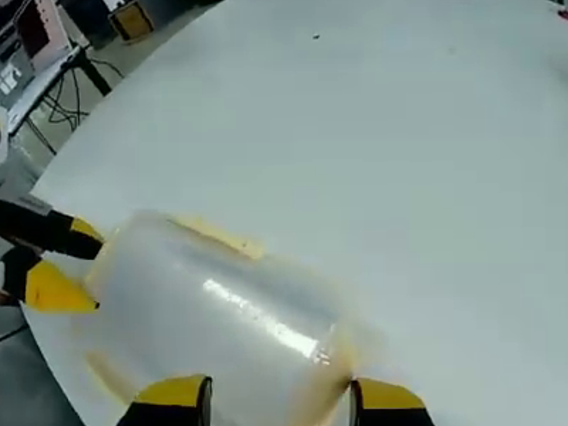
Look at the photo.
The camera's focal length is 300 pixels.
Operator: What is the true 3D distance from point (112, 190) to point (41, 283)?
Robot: Straight line: 24.7 centimeters.
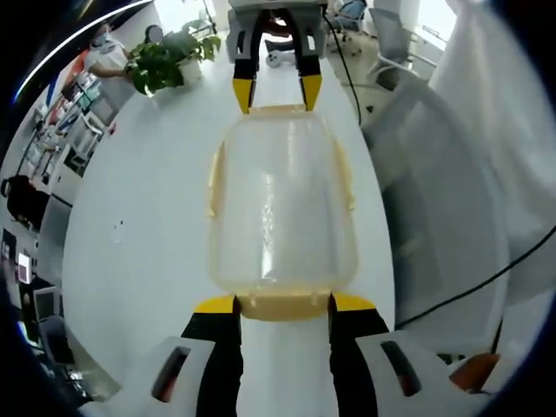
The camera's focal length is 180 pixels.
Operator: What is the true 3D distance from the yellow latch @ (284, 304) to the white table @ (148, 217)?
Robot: Straight line: 37.3 centimeters.
